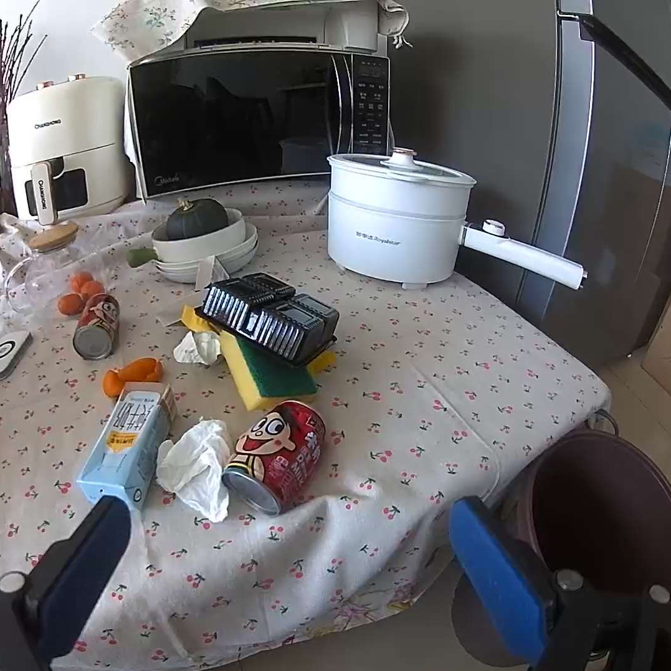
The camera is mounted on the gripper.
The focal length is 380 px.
Q1. Need the red can near x=275, y=456's length. Answer in mm. Roughly is fine. Digits only.
A1. 88

Q2. How far does the camera sit from the red can near x=275, y=456 in mm? Roughly is fine. Digits only.
A2. 269

Q3. In terms of distance to the camera, which is greater: the white electric pot near x=397, y=212 or the white tissue near x=189, y=468?
A3. white electric pot

Q4. is the red can near x=275, y=456 thinner than 80 millimeters across
Yes or no?
A4. yes

Q5. Any idea how far the white electric pot near x=397, y=212 is from the white tissue near x=189, y=468 in mm? Roughly is fine. Digits only.
A5. 415

Q6. Along the viewing direction, how far away is the blue carton near x=119, y=465 in mm? Roughly is fine. Digits only.
A6. 270

